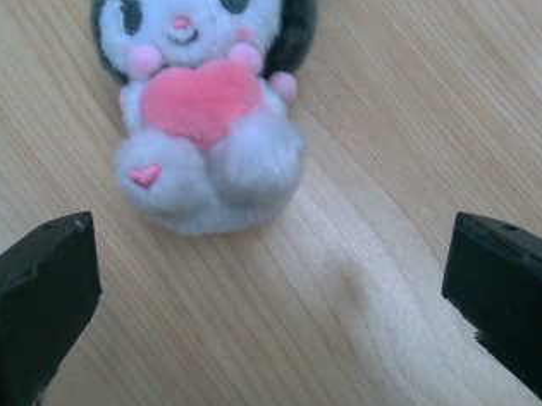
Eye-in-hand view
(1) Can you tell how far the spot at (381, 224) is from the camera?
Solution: Approximately 0.143 m
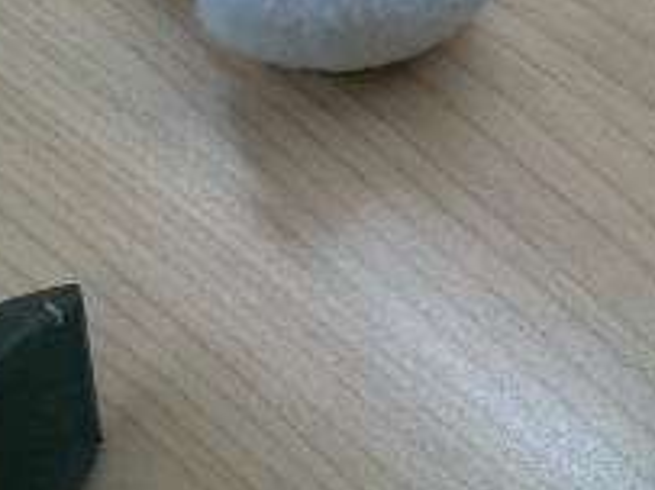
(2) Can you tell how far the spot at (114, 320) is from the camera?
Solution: Approximately 0.107 m
